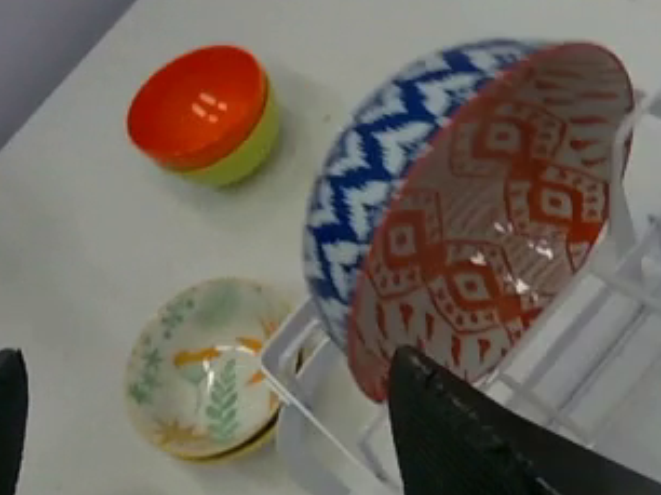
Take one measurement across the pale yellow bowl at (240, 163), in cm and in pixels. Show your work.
True size ≈ 7.8 cm
Edges: (206, 184), (279, 111)
Size in the image = √((279 - 206)² + (184 - 111)²) = 103 px
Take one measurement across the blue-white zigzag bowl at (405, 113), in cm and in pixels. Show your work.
True size ≈ 8.0 cm
Edges: (309, 290), (477, 41)
Size in the image = √((477 - 309)² + (290 - 41)²) = 300 px
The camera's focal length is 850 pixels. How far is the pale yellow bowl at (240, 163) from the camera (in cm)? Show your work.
Distance from the camera = focal length · true size / size in the image = 850 · 7.8 / 103 = 64.4 cm
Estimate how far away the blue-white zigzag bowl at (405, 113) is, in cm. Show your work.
Distance from the camera = focal length · true size / size in the image = 850 · 8.0 / 300 = 22.7 cm
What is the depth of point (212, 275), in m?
0.65
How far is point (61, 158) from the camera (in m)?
0.82
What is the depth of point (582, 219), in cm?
27.4
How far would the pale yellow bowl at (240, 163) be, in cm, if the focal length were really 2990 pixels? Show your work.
Distance from the camera = focal length · true size / size in the image = 2990 · 7.8 / 103 = 226.4 cm
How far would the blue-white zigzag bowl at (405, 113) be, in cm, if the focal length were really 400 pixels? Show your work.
Distance from the camera = focal length · true size / size in the image = 400 · 8.0 / 300 = 10.7 cm
